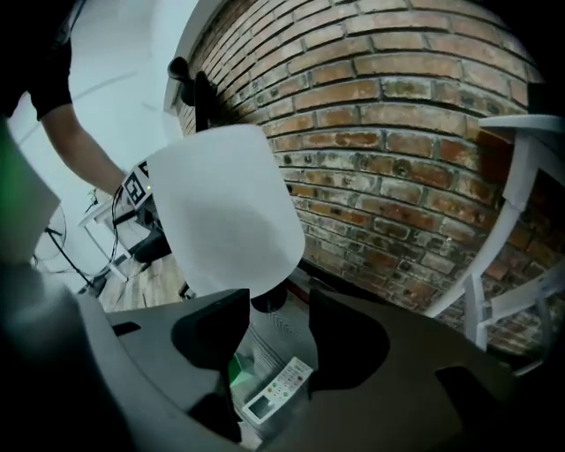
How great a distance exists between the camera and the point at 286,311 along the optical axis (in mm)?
295

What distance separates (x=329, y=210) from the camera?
45.2cm

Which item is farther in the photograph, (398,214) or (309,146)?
(309,146)

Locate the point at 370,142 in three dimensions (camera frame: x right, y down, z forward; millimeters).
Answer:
(213, -199, 258)

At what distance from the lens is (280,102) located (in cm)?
34.5

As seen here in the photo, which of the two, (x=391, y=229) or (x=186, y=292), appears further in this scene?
(x=186, y=292)

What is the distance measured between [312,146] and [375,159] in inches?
7.36

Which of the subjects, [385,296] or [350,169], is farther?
[385,296]

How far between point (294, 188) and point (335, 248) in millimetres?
294

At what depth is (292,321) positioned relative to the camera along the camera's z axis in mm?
272

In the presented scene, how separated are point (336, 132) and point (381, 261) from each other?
0.433 meters

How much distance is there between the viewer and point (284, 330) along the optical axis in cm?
25.7

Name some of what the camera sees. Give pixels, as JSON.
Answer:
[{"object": "shade", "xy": [221, 207]}]

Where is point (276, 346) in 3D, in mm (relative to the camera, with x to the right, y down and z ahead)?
(-11, 259, 229)

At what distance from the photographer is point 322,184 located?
0.418m

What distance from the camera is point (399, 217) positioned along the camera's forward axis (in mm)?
294

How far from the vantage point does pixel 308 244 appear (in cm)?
63.6

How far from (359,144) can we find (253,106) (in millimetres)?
422
